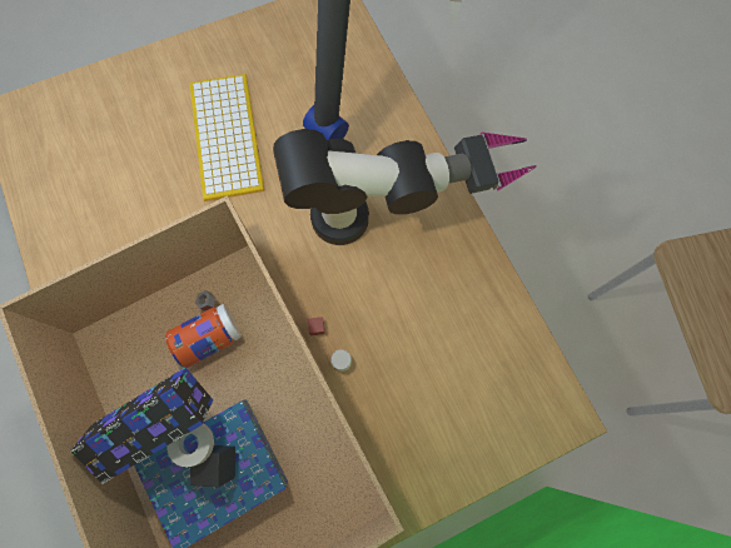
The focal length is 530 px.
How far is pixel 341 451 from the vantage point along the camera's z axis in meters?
1.005

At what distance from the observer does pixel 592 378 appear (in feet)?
5.566

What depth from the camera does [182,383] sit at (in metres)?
0.820

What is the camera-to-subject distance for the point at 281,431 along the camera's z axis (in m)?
1.015

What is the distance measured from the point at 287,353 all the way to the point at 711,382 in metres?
0.992

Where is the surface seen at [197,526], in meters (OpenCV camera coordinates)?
(-0.283, 0.424, 0.912)

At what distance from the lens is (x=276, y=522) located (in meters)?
0.970

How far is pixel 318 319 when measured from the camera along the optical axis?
41.37 inches

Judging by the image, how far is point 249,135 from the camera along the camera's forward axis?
3.883 feet

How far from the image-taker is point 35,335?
3.019 ft

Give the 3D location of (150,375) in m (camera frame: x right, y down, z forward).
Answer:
(-0.415, 0.197, 1.045)

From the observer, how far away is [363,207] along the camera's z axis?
1.115m

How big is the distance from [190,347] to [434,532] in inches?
39.34

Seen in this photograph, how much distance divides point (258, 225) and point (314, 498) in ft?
1.814

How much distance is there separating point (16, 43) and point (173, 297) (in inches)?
64.90

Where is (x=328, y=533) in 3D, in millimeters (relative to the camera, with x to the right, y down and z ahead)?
(-66, 465, 965)

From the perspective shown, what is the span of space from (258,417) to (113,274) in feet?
1.212

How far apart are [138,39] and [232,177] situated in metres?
1.297
